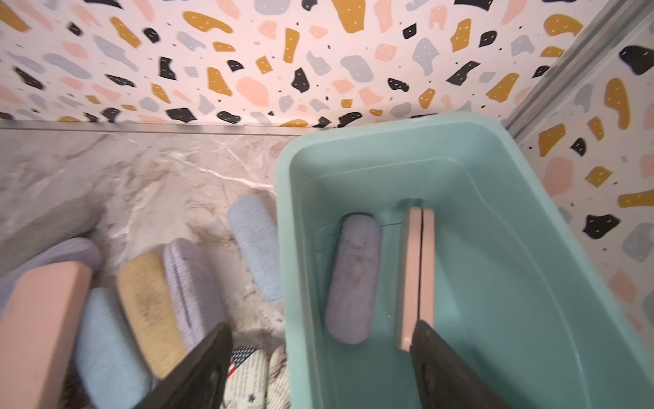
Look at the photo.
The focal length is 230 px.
Distance from camera to point (349, 108) minus distance to point (220, 24): what is it? Roughly is fine. Spell it out.
Four inches.
How far does the camera sit from point (424, 181)? Roughly is fine. Spell it out.
Twelve inches.
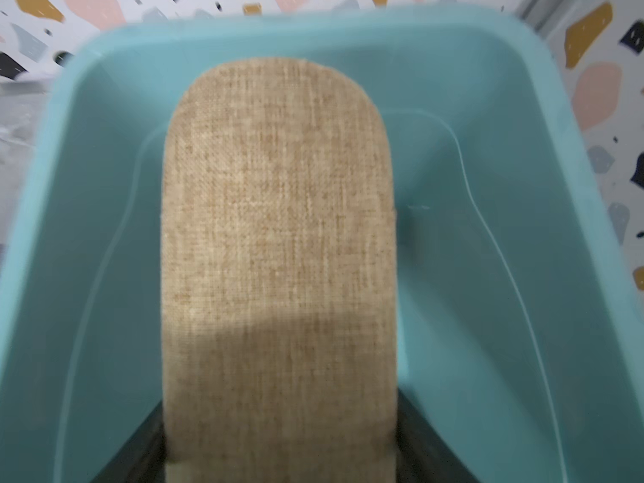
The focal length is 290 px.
Distance from camera to point (613, 72) minus distance to point (94, 86): what is it? Roughly is fine. Spell it out.
Seven inches.
How far does the camera sit from point (468, 50)? Roughly is fine. Spell it out.
Six inches.
